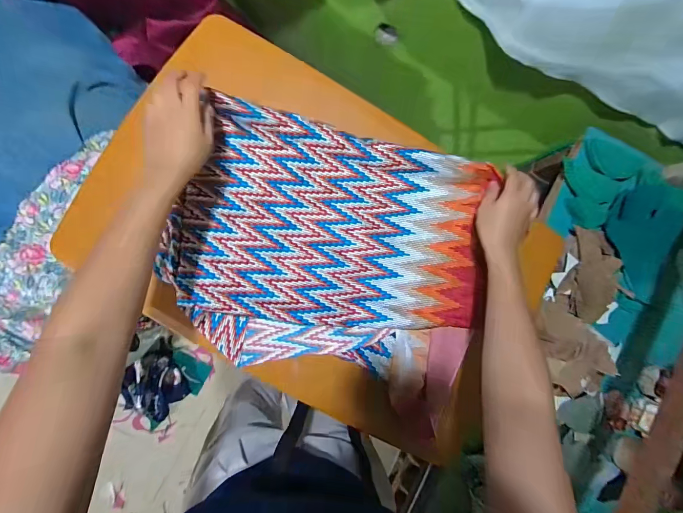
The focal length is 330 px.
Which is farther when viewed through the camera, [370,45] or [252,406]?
[370,45]

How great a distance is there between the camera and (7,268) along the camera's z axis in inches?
22.69

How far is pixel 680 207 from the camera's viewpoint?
2.220 feet

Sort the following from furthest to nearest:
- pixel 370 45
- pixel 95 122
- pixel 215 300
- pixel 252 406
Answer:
pixel 370 45
pixel 252 406
pixel 95 122
pixel 215 300

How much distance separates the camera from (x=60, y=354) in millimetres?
259

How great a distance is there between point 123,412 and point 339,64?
140.2 centimetres

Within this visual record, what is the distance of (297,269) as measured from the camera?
535mm

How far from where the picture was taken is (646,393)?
2.319 feet

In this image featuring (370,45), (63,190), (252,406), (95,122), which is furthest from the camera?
(370,45)

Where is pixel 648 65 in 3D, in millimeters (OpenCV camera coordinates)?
(586, -365, 636)

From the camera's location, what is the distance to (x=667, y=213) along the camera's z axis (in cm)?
68.7

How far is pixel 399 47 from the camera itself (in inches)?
35.22

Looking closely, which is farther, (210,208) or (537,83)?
(537,83)

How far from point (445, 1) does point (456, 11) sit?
32 millimetres

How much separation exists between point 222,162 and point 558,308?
0.708 metres

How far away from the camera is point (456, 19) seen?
75.1cm

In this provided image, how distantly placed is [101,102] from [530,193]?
82.7 cm

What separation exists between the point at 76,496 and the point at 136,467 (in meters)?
1.299

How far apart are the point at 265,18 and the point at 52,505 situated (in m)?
1.259

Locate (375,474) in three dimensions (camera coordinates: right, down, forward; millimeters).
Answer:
(65, 415, 632)

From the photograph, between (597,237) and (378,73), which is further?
(378,73)

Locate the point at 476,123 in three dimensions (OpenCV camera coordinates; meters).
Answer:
(0.420, -0.412, 1.035)

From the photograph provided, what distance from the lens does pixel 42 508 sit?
0.210 m
